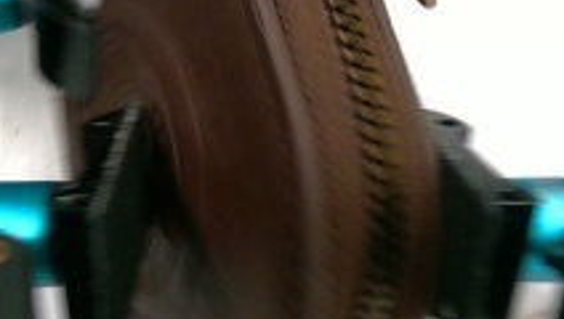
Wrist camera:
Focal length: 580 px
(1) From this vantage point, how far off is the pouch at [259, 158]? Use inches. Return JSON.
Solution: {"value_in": 3.3}
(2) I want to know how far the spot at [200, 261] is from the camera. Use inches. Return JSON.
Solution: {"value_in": 3.8}
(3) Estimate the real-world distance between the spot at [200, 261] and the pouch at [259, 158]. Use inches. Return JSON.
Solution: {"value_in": 0.9}
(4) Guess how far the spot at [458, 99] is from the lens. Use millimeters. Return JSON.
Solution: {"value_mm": 187}
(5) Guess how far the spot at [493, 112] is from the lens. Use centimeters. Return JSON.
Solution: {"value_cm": 17.9}
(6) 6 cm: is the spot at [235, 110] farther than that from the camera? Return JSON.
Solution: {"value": true}
